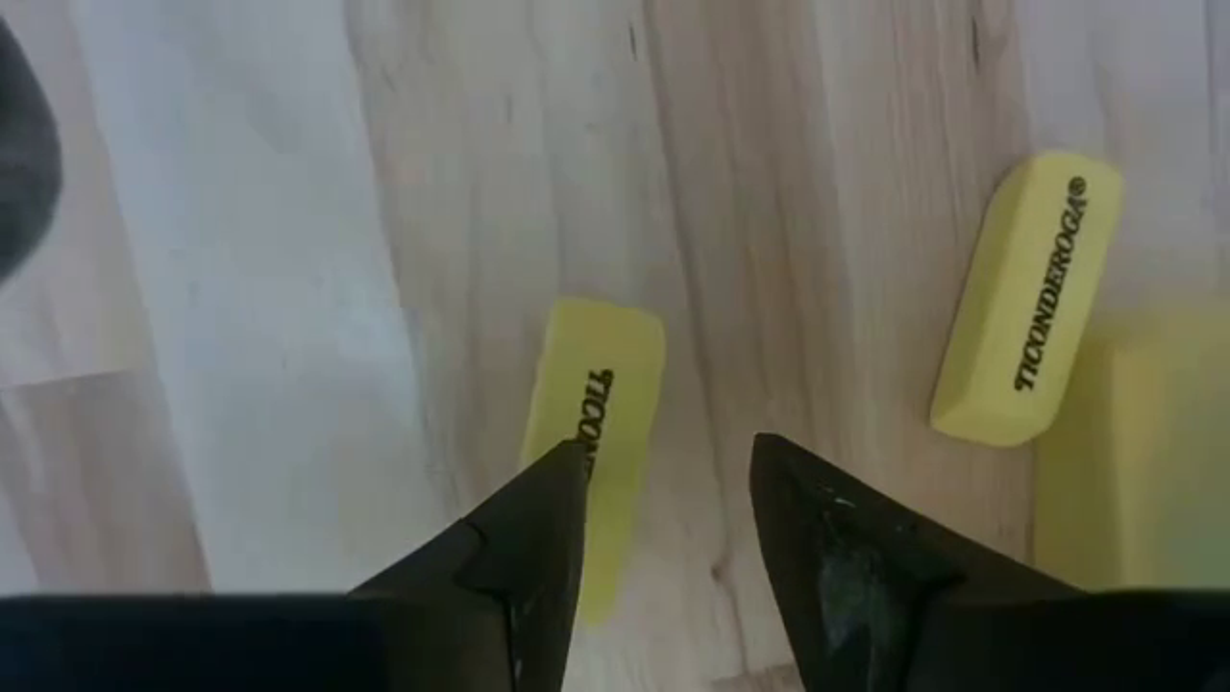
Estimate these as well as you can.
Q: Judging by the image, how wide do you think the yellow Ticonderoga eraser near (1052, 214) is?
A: Just about 2.4 cm.
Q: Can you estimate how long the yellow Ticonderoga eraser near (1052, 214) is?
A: Probably 6.1 cm.
